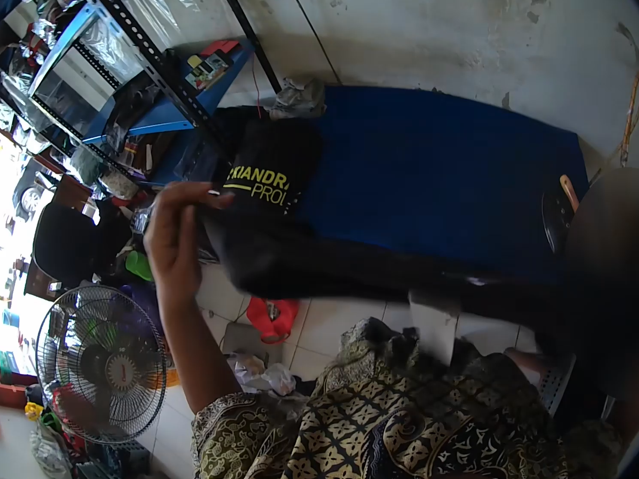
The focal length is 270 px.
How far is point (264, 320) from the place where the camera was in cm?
140.5

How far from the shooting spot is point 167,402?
0.579 meters

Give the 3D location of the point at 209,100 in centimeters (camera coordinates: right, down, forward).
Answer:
(-30.9, -40.1, 63.5)

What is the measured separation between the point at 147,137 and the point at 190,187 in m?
1.320

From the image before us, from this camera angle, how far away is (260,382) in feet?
4.297

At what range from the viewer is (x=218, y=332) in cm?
146.4

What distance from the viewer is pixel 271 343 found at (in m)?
1.367

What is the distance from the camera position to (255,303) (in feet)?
4.610

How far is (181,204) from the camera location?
18.9cm

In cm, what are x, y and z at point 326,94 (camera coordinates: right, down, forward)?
(3.3, -54.0, 88.1)

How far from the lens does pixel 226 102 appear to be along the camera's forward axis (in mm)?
1014

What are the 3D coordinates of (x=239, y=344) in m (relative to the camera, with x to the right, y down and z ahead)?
(-0.428, 0.580, 1.312)

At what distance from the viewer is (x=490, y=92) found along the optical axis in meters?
0.622
